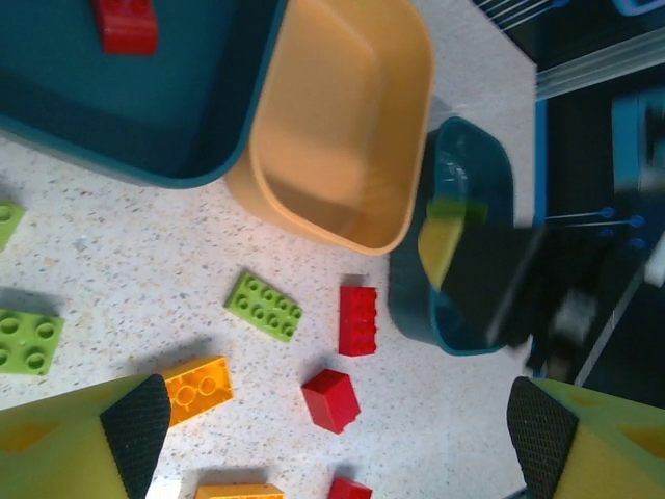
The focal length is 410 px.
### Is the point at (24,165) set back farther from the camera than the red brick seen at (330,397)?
no

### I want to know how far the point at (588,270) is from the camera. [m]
0.164 metres

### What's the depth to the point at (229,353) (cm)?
30.8 centimetres

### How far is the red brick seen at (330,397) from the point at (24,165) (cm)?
26.5 centimetres

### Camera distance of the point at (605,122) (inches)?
26.8 inches

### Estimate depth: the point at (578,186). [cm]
70.0 centimetres

